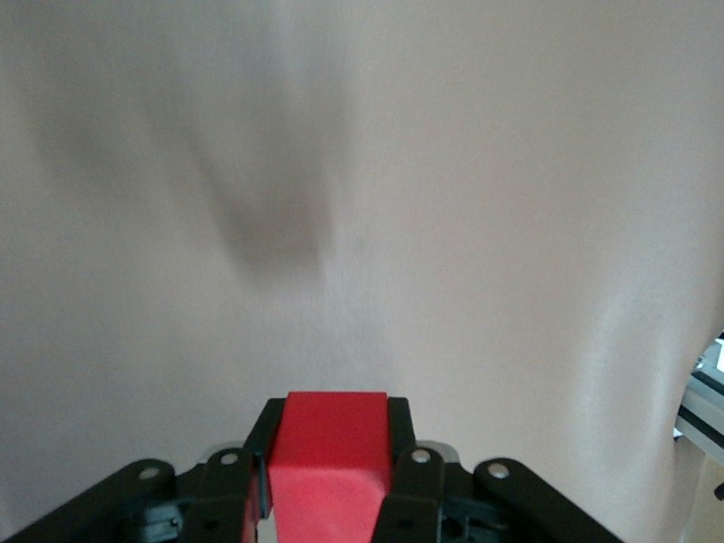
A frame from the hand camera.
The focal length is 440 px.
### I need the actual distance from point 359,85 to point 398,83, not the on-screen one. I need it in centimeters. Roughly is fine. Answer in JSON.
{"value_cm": 2}

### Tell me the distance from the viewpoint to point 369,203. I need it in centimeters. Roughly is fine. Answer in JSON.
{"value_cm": 22}

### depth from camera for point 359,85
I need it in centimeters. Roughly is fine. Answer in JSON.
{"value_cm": 20}

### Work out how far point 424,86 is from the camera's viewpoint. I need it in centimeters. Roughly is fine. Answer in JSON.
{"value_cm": 21}

